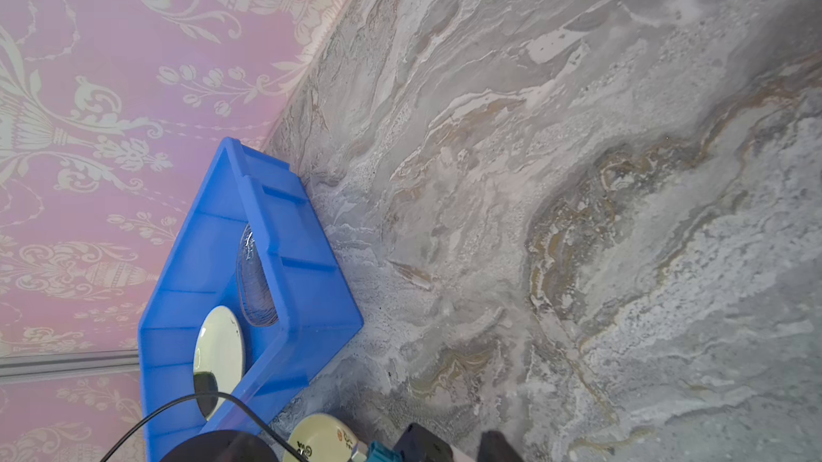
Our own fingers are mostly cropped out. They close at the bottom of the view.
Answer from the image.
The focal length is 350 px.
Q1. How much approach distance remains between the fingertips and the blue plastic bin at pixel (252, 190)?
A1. approx. 25.9 cm

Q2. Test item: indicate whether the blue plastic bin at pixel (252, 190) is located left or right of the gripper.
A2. left

